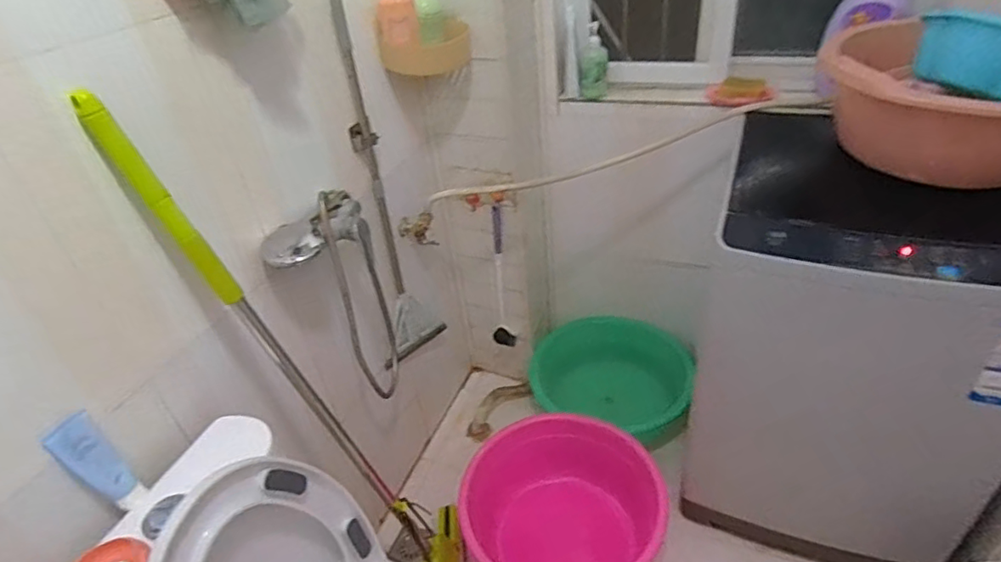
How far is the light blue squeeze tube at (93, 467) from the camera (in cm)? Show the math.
Endpoints: (59, 422), (131, 509)
Physical size: about 15.3 cm
Size in pixels = sqrt((131 - 59)^2 + (509 - 422)^2) = 113 px
Focal length: about 570 px
Depth = focal length * physical size / size in pixels = 570 * 15.3 / 113 = 77.2 cm
